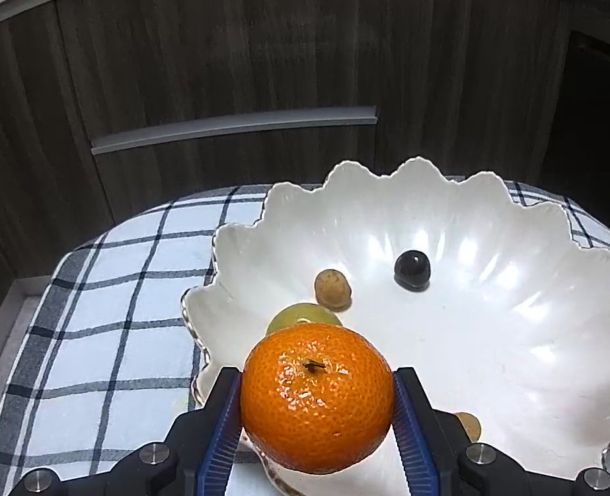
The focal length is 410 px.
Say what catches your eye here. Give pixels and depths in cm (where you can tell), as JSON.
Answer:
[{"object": "large orange mandarin", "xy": [316, 397], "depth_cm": 9.8}, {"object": "white scalloped bowl", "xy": [553, 354], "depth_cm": 23.7}, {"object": "blue-checked cloth", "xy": [104, 327], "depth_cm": 28.7}, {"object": "green fruit", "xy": [305, 315]}]

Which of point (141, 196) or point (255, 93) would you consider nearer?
point (255, 93)

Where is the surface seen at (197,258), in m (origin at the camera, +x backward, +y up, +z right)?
(-0.347, -0.008, -0.094)

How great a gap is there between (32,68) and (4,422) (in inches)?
27.94

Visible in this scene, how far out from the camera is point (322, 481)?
0.535 feet

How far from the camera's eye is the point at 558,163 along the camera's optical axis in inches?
29.88

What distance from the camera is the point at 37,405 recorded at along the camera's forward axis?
0.228m

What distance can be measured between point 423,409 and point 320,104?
2.406 ft

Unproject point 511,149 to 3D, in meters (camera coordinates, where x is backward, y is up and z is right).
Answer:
(-0.838, 0.234, 0.476)

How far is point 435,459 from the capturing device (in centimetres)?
7.4

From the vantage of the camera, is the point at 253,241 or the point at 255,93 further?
the point at 255,93

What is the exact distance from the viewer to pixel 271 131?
77.6cm

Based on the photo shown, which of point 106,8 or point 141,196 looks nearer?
point 106,8

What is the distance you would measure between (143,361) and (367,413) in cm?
21.2

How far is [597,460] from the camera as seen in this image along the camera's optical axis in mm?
133

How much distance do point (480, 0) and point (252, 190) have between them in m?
0.599

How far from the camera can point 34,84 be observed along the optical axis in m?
0.637

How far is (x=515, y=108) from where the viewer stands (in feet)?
2.530
